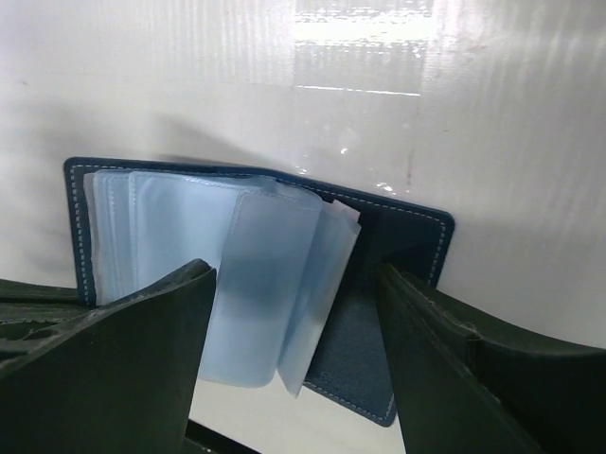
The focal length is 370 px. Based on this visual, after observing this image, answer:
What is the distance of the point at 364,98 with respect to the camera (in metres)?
0.140

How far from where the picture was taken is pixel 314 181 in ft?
0.511

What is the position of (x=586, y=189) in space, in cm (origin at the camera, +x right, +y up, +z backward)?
(9.7, 1.3, -12.5)

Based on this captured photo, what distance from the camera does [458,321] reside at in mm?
84

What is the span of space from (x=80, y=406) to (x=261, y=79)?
0.423 ft

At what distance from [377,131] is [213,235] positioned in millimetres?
75

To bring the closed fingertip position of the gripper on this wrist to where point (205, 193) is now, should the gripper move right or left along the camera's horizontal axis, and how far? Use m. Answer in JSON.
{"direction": "left", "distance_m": 0.034}

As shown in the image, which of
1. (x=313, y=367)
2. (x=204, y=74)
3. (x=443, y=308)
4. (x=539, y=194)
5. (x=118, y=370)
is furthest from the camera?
(x=313, y=367)

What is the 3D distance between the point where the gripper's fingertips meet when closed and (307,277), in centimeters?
1.0

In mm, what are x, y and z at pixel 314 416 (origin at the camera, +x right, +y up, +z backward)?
(7, -105, -206)

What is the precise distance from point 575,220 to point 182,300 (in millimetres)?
135

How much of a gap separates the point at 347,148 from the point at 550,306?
0.100m

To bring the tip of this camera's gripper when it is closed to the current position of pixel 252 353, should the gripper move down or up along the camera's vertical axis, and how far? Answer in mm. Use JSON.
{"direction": "down", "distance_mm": 39}

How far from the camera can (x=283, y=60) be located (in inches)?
5.72

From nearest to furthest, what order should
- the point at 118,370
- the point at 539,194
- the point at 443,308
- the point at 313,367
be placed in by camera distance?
1. the point at 118,370
2. the point at 443,308
3. the point at 539,194
4. the point at 313,367

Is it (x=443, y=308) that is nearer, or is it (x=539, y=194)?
(x=443, y=308)

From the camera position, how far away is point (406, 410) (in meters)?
0.109

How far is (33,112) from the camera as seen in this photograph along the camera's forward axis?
203 mm

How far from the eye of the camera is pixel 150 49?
16.5 cm

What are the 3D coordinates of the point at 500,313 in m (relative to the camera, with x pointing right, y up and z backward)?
(0.081, -0.035, -0.150)

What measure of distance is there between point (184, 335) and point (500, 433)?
0.280ft

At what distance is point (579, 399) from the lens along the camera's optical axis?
47 millimetres

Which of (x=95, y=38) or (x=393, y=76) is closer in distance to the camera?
(x=393, y=76)

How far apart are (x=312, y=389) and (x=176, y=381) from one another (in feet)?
0.343

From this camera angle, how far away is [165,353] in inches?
3.84

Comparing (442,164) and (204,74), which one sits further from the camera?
(204,74)

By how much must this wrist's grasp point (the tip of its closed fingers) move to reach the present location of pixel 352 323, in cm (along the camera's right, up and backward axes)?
(2.6, -2.5, -1.9)
